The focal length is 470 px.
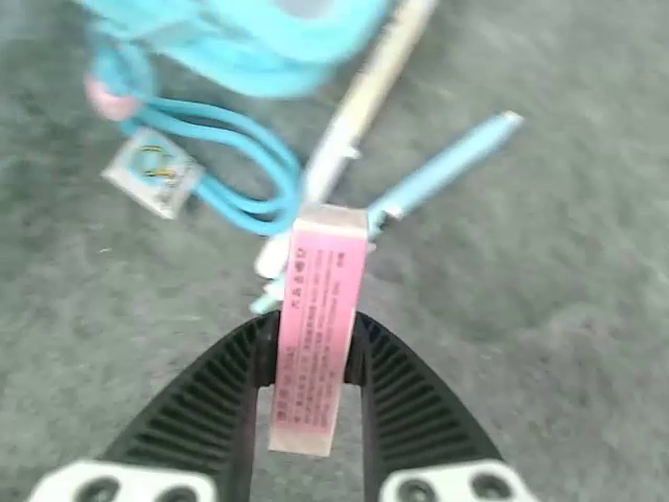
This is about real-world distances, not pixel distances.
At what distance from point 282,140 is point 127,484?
0.163 metres

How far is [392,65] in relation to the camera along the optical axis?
0.680ft

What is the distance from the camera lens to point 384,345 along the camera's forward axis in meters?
0.116

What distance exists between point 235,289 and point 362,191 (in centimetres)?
7.2

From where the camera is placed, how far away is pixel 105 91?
0.188 m

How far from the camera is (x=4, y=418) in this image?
20.9cm

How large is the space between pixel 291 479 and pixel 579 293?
0.162 meters

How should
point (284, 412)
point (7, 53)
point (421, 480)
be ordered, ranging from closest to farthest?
point (421, 480) → point (284, 412) → point (7, 53)

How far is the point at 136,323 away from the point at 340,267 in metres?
0.140

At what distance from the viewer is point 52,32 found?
0.653 ft

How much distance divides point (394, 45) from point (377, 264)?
97 millimetres

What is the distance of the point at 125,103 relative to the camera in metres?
0.191

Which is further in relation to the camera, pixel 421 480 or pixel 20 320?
pixel 20 320

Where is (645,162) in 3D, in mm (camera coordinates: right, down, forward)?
(143, -42, 224)

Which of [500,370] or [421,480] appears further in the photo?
[500,370]

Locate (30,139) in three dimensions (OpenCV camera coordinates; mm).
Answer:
(-134, -48, 201)

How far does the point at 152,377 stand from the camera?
0.698 ft

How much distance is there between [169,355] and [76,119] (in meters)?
0.109

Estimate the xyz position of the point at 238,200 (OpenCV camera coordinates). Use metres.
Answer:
(-0.046, -0.022, 0.207)

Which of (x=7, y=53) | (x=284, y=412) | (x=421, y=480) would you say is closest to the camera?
(x=421, y=480)

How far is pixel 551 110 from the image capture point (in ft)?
0.719

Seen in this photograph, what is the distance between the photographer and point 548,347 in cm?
22.7
